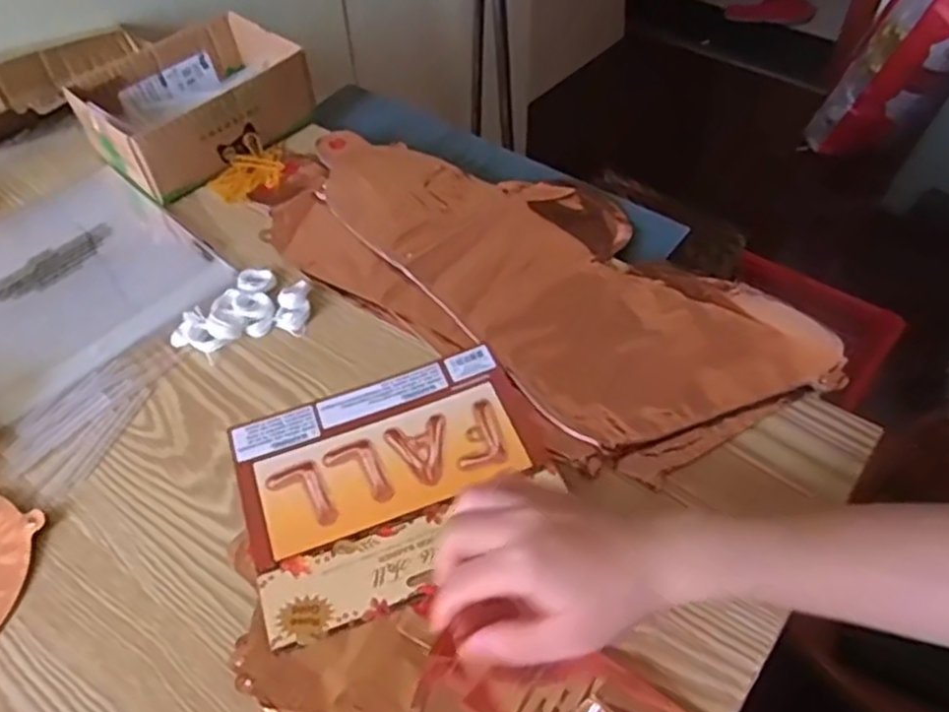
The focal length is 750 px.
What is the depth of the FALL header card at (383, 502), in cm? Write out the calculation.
Edges: (256, 588), (564, 485)
Actual span ≈ 20.5 cm
Span in pixels = √((564 - 256)² + (588 - 485)²) = 325 px
Depth = focal length × actual span / span in pixels = 750 × 20.5 / 325 = 47.3 cm
